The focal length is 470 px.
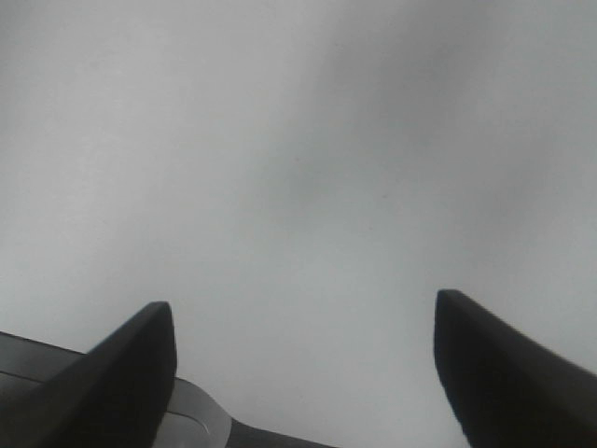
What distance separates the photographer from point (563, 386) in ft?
0.246

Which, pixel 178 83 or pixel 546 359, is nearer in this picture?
pixel 546 359

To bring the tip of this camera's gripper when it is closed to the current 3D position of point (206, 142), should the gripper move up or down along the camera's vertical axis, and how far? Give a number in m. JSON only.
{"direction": "up", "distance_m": 0.068}

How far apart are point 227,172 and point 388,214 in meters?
0.101

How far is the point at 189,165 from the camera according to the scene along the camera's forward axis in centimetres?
26.6

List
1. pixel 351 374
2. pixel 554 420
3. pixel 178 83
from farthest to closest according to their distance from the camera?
pixel 351 374 → pixel 178 83 → pixel 554 420

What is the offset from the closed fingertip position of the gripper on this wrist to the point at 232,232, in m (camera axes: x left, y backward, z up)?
(0.040, -0.160, 0.016)

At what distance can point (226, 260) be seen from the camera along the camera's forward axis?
286 millimetres

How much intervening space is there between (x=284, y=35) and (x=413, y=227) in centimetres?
13.7

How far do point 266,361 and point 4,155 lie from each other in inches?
7.79

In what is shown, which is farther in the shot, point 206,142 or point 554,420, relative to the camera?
point 206,142

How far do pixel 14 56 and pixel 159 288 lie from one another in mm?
148

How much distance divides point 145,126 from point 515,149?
0.216 metres

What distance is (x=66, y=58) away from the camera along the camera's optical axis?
0.797 feet

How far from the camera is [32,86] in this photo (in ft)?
0.805

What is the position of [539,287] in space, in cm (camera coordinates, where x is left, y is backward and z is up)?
(-16.0, -31.3, -5.3)

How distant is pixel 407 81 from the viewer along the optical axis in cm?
26.4

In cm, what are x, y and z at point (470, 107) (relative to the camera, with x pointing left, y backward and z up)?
(-9.9, -27.2, 5.8)

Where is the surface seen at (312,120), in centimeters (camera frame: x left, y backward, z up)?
(-0.8, -26.5, 4.9)

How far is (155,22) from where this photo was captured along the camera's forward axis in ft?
0.794

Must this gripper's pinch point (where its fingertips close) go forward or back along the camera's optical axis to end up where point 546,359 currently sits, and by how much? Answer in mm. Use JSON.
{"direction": "back", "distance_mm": 36}

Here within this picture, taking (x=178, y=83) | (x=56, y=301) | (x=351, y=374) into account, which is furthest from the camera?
(x=351, y=374)

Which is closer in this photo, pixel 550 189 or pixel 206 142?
pixel 206 142

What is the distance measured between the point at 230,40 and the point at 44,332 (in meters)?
0.208

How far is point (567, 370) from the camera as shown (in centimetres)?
8.1

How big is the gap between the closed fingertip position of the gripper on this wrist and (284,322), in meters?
0.188

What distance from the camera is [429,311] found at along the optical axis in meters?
0.311
